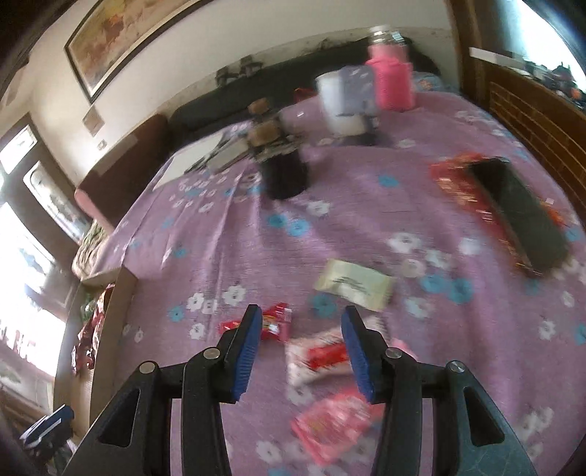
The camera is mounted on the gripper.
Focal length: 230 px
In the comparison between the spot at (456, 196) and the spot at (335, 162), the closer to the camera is the spot at (456, 196).
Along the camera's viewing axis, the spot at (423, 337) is 5 inches out.
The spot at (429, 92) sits 14 inches from the camera.
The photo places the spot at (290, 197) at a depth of 11 inches.
